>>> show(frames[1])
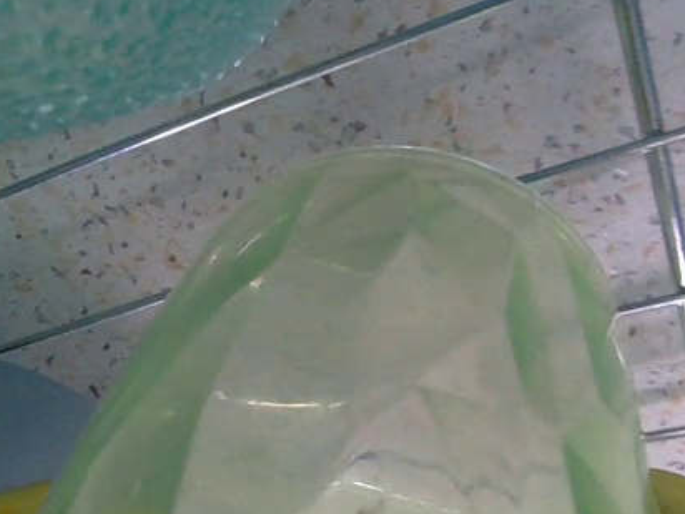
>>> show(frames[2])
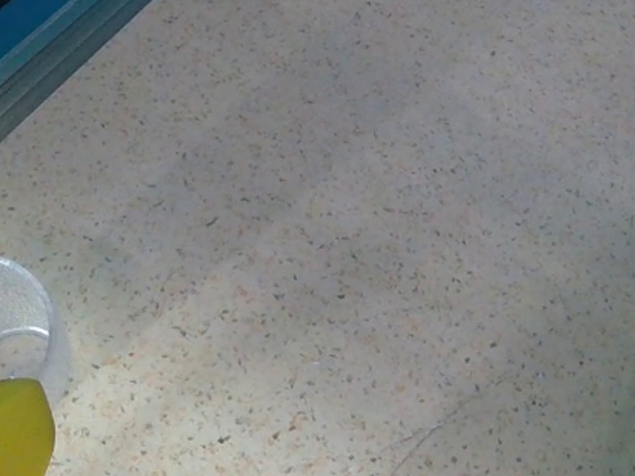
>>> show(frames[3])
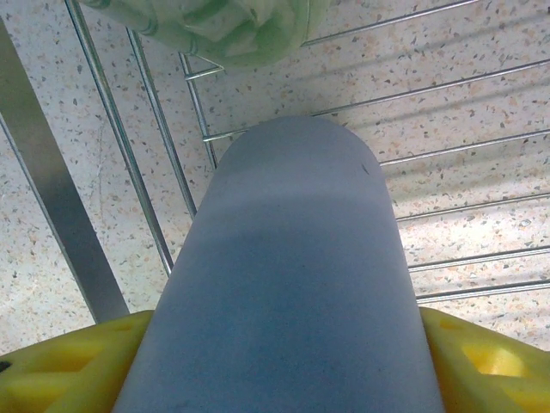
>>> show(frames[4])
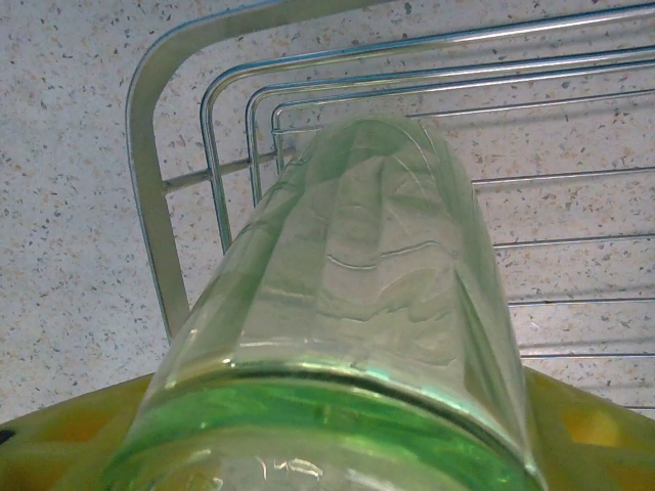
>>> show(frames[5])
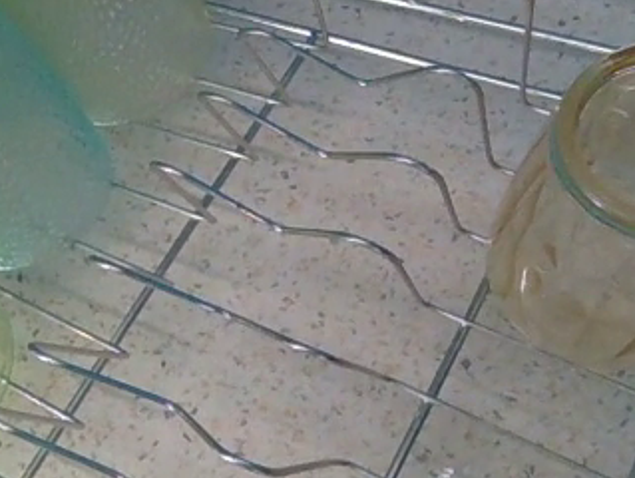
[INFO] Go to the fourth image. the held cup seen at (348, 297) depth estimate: 6.8 centimetres
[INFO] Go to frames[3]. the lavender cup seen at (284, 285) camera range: 6.5 centimetres
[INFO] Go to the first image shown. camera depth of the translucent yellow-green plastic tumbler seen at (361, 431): 6.7 centimetres
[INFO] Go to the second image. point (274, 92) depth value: 39.1 centimetres
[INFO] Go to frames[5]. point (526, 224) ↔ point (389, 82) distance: 14.4 centimetres
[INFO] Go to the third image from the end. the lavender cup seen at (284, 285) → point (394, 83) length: 14.5 centimetres
